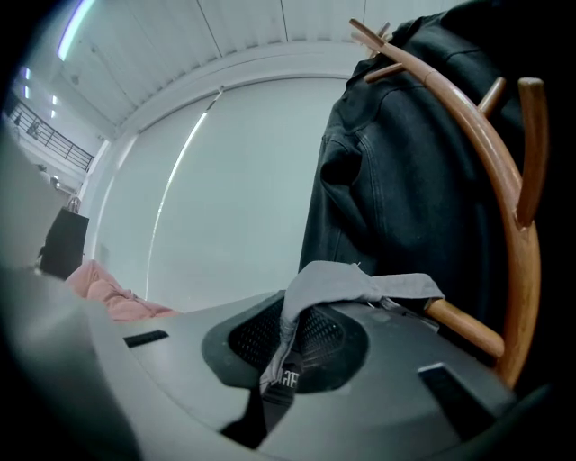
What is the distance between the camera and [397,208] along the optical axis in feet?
0.49

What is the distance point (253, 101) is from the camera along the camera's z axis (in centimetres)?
90.5

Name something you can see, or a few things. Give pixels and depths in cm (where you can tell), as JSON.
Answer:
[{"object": "grey cloth", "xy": [360, 286]}, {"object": "dark jacket", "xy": [396, 180], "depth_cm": 15.3}]

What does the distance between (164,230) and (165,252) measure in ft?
0.49

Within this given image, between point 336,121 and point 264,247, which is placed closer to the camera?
point 336,121

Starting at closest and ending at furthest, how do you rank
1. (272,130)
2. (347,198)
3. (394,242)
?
(394,242) < (347,198) < (272,130)

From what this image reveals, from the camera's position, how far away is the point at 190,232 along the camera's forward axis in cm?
65.8

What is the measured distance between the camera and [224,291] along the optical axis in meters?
0.56

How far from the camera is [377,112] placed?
19.3cm

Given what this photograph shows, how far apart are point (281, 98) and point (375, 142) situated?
45.04 inches

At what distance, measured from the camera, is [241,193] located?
2.212 ft

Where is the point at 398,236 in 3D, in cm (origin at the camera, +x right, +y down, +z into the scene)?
(13.6, 1.4, 14.5)

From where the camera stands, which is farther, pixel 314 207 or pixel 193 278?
pixel 193 278

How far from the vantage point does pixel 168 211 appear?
0.72 metres

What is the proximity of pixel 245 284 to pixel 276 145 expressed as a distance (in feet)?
2.50

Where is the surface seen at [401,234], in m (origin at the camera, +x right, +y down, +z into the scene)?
(0.139, 0.011, 0.141)

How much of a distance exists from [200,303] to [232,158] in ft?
2.72

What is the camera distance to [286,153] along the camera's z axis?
27.78 inches
